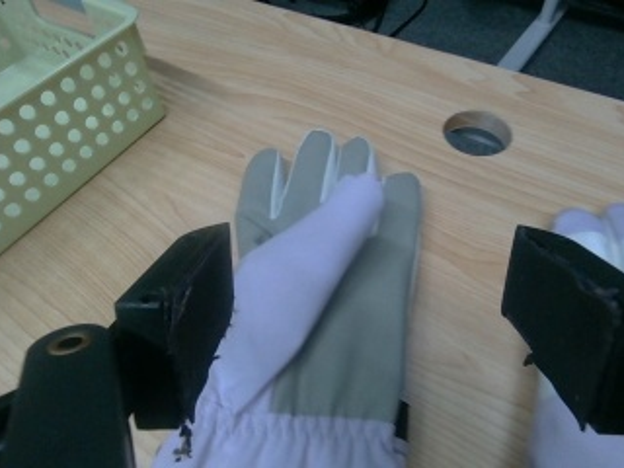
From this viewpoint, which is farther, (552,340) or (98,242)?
(98,242)

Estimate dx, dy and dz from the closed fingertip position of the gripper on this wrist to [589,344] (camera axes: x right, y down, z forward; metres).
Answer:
(0.033, 0.012, -0.044)

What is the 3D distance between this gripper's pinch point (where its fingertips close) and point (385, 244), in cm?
13.1

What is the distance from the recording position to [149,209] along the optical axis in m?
0.298

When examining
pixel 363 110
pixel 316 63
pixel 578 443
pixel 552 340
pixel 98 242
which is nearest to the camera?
pixel 552 340

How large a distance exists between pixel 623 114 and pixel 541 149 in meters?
0.078

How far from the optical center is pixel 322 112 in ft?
1.119

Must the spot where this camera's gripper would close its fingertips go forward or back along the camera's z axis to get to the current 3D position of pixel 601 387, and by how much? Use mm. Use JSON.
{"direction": "back", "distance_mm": 46}

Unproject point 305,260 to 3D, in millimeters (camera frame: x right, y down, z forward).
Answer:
(-3, 13, 210)

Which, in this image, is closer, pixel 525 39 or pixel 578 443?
pixel 578 443

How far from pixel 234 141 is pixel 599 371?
300 millimetres

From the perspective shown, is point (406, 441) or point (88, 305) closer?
point (406, 441)

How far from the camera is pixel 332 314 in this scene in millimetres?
219

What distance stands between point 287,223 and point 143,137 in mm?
162

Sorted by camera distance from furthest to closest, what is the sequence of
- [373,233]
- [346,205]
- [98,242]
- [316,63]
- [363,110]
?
[316,63] → [363,110] → [98,242] → [373,233] → [346,205]

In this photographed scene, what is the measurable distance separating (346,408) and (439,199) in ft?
0.505

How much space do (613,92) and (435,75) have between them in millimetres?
1181

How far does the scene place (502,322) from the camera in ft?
0.746

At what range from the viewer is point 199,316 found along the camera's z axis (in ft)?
0.257

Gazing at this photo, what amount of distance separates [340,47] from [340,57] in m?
0.016

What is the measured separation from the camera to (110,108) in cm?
30.4

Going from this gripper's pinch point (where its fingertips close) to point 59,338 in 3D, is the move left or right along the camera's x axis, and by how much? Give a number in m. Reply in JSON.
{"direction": "left", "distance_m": 0.052}

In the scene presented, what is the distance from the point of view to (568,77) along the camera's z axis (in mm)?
1257

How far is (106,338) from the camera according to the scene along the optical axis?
6.6 cm

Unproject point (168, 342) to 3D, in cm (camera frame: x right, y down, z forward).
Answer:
(-2.2, 1.7, 6.7)

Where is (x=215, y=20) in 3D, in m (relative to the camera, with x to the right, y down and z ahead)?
(-0.099, -0.219, 0.437)

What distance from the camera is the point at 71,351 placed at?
63 mm
